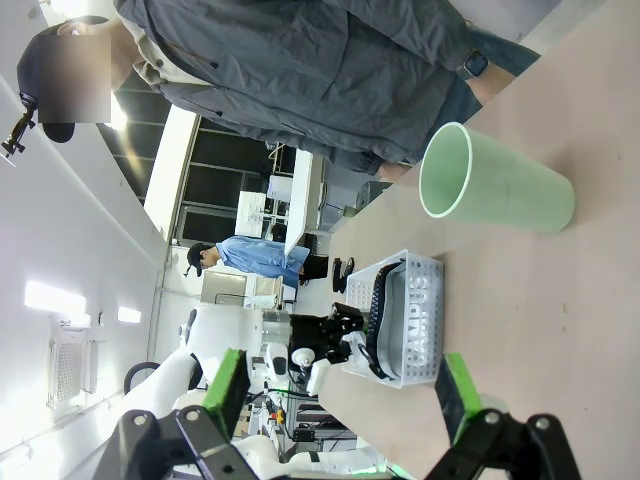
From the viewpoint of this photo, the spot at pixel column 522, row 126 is 417 millimetres away.
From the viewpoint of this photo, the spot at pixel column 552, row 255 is 360 millimetres away.
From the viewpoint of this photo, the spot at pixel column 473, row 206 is 284 millimetres away.
